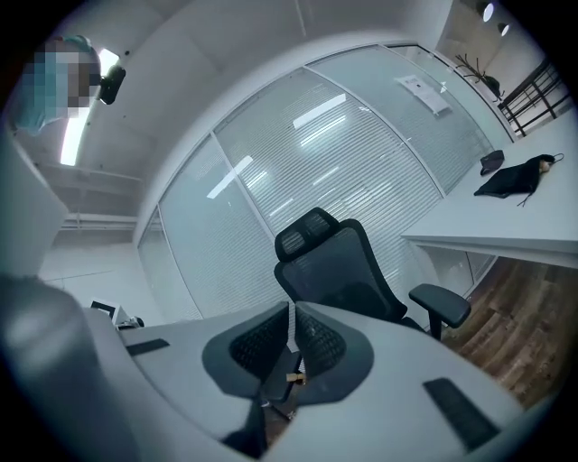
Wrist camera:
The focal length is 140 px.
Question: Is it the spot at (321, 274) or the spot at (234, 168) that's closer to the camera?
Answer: That's the spot at (321, 274).

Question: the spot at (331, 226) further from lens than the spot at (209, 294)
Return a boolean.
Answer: false

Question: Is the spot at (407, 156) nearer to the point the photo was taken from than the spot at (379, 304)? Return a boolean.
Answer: false

